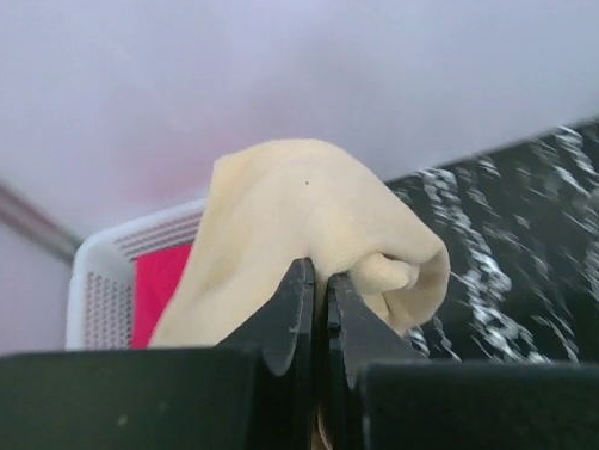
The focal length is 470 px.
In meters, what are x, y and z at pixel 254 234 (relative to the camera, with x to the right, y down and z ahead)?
(-0.015, 0.003, 0.155)

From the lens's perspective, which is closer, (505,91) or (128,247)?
(505,91)

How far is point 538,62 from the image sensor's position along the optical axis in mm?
566

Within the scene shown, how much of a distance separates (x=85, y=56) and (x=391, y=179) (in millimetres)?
453

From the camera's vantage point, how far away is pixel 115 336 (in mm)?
649

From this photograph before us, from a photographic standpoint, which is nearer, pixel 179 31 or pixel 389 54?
pixel 179 31

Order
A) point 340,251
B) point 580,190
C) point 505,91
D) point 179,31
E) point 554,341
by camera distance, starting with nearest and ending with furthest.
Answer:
point 340,251 → point 179,31 → point 554,341 → point 505,91 → point 580,190

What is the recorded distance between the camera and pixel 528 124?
2.214 feet

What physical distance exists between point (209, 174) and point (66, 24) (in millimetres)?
251

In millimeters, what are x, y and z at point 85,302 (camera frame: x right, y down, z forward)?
(-277, 100, 623)

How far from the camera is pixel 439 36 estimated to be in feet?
1.637

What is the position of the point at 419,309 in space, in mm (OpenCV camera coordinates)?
(39, 28, 151)

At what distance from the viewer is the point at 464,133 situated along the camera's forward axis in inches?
25.96

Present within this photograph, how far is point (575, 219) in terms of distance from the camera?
24.55 inches

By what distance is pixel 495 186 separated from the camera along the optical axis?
2.213 feet

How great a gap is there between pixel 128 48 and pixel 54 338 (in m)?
0.375

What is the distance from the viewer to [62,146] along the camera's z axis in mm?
526

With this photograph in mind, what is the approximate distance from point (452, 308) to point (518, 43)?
341 mm

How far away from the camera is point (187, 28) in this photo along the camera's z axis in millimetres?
434

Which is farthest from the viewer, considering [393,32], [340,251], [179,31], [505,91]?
[505,91]

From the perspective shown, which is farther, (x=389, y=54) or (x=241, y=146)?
(x=241, y=146)

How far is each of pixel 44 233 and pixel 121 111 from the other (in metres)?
0.227

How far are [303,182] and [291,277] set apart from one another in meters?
0.038
